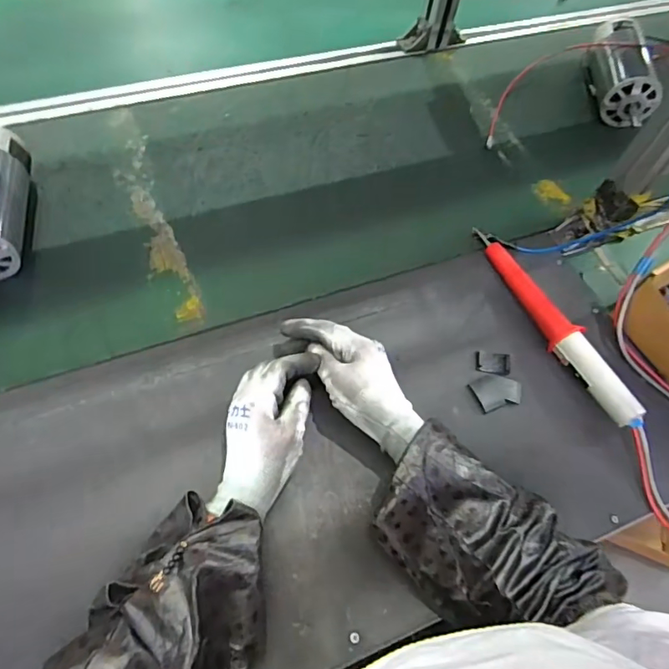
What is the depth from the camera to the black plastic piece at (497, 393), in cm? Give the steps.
Opposite edges: (468, 387), (521, 387)
True size parallel to the image plane ≈ 5.6 cm
Size in the image = 521 − 468 = 53 px
Focal length ≈ 510 px
Depth = focal length × true size ÷ size in the image = 510 × 5.6 ÷ 53 = 53.9 cm
